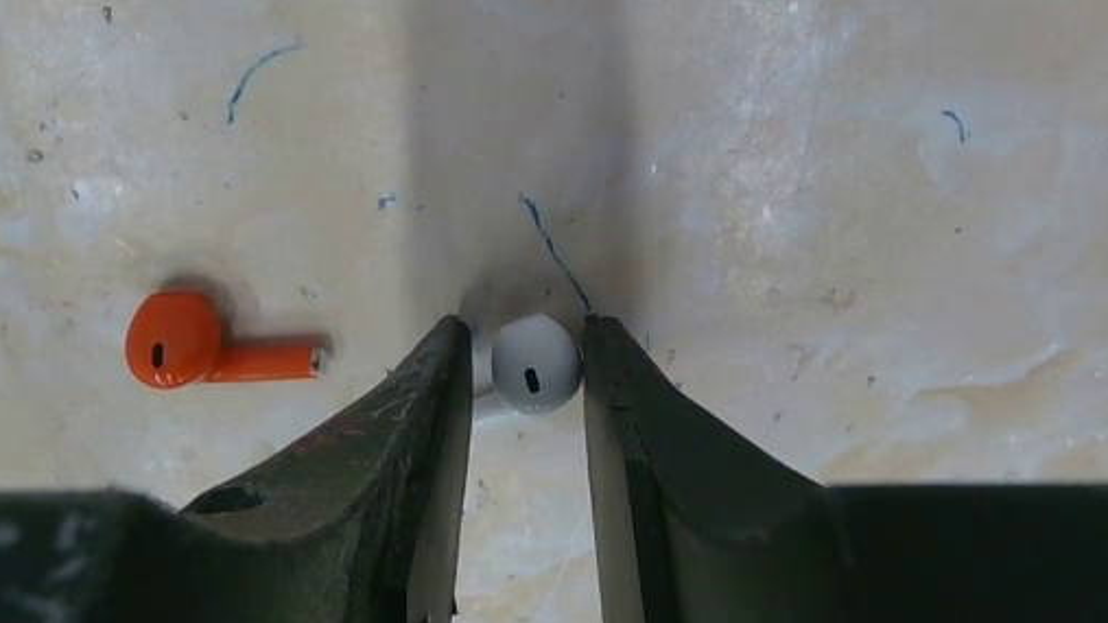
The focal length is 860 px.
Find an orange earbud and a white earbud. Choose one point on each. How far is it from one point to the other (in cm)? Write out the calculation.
Orange earbud: pixel (175, 348), depth ~ 14.0 cm
White earbud: pixel (536, 366), depth ~ 14.2 cm
Offset across the image ~ 5.9 cm
Depth offset = 14.2 - 14.0 = 0.2 cm
Straight-line distance = sqrt(offset across the image**2 + depth offset**2) = sqrt(5.9**2 + 0.2**2) = 5.9 cm
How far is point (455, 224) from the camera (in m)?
0.141
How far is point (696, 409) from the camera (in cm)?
9.9
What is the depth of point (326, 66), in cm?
12.9
